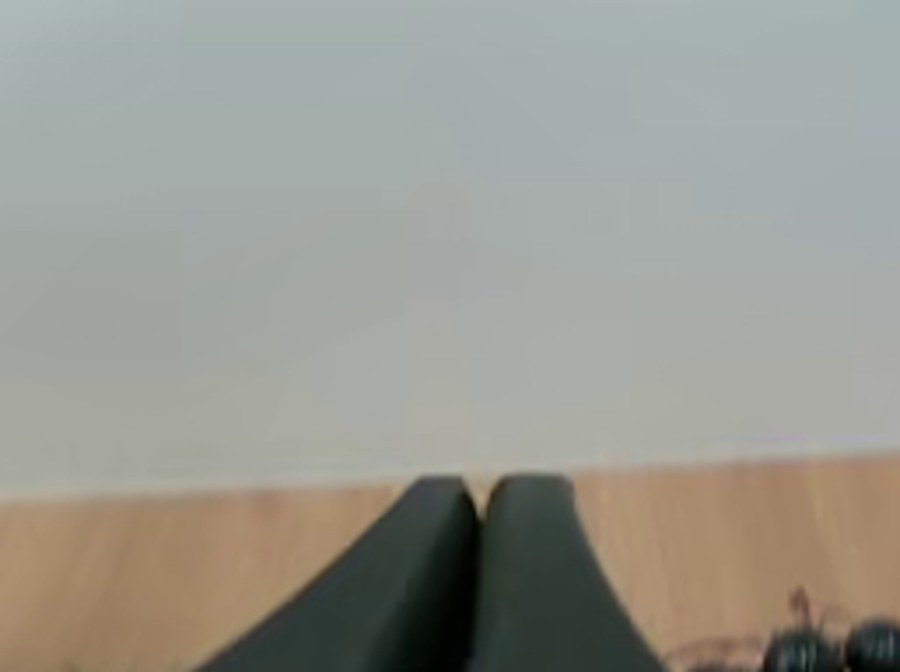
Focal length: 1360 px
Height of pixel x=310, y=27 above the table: 189 millimeters
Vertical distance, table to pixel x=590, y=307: 72 millimeters
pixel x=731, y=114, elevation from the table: 149 millimeters
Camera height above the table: 322 millimeters
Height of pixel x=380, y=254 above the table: 100 millimeters
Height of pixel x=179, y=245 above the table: 107 millimeters
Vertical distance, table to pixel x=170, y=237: 111 millimeters
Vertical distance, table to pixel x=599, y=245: 98 millimeters
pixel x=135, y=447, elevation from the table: 20 millimeters
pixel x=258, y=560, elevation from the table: 0 millimeters
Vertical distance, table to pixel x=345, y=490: 0 millimeters
